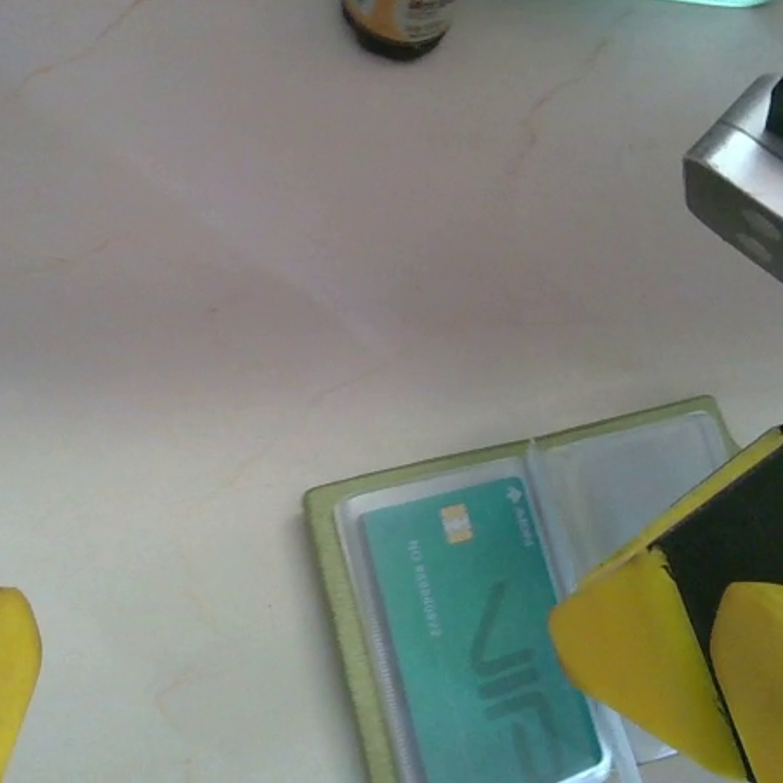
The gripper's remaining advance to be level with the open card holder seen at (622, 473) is 4.9 in.
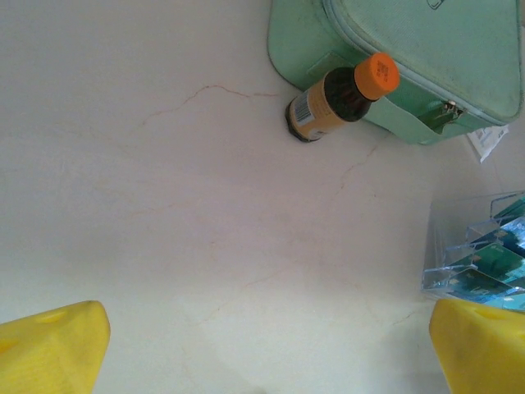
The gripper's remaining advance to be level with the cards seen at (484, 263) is 7.5 in.
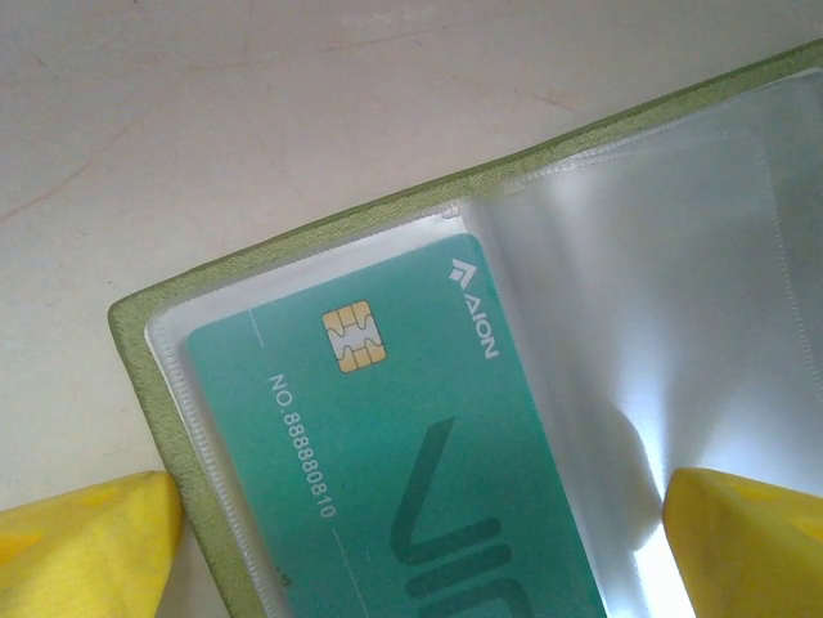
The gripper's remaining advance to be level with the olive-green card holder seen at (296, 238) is 1.0 in.
